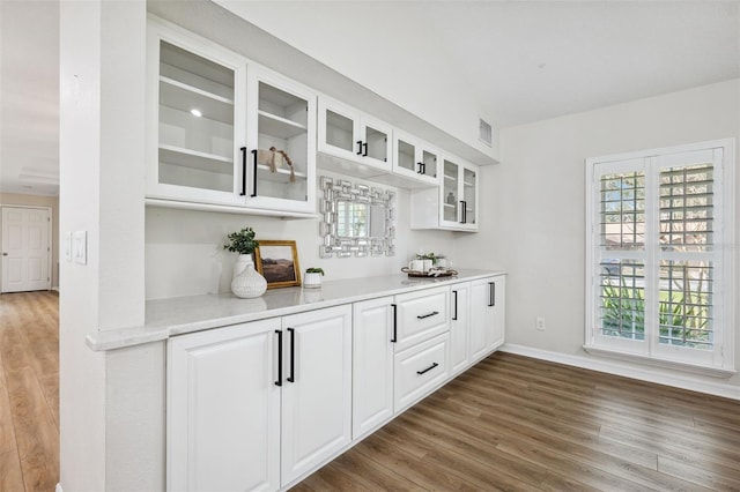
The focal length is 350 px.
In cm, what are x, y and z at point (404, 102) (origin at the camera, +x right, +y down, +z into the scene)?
(23, -98, 242)

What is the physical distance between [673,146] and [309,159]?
3.03 metres

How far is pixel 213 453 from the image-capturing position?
1.33 metres

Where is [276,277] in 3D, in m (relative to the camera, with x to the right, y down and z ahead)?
(-0.58, 0.20, 2.21)

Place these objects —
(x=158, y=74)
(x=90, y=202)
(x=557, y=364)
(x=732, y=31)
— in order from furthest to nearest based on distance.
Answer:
(x=557, y=364) > (x=732, y=31) > (x=158, y=74) > (x=90, y=202)

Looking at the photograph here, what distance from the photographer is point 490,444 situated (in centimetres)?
208

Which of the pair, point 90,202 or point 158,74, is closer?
point 90,202

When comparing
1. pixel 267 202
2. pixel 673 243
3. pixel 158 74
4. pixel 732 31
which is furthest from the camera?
pixel 673 243

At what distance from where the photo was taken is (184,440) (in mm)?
1248

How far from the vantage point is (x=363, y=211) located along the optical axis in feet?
9.64

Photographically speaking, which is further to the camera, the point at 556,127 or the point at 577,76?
the point at 556,127

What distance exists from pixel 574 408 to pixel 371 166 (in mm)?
2250

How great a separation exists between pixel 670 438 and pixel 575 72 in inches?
108

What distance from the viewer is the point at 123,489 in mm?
1130

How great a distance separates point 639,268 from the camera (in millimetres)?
3072

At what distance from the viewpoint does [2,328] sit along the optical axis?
15.3ft

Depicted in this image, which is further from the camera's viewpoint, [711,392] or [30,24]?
[711,392]

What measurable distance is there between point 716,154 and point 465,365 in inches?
102

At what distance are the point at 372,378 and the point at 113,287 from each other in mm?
1410

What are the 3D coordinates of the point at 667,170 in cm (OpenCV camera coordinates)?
(247, -63, 295)

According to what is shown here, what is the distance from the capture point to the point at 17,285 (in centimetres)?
796

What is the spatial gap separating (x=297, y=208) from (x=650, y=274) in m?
3.00

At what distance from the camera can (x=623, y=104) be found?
319cm
